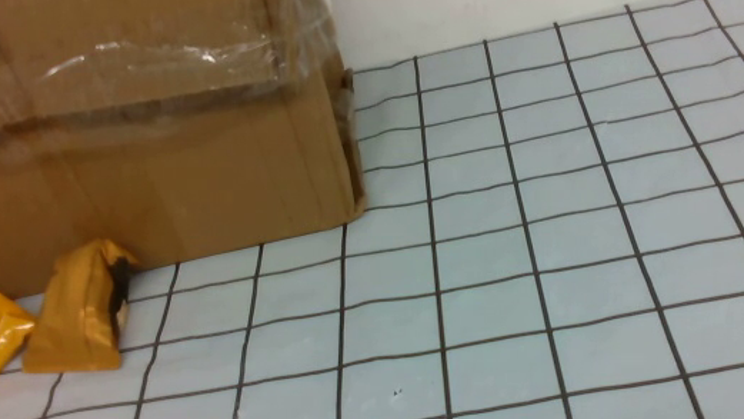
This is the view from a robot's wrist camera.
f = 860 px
Prompt: Is the small yellow packet at column 83, row 311 too wide to go between the gripper's fingers at their full opening of 30 mm? Yes or no?
Response: Yes

Prompt: what sideways direction should the small yellow packet at column 83, row 311 move in to be centred in the image horizontally?
Response: right

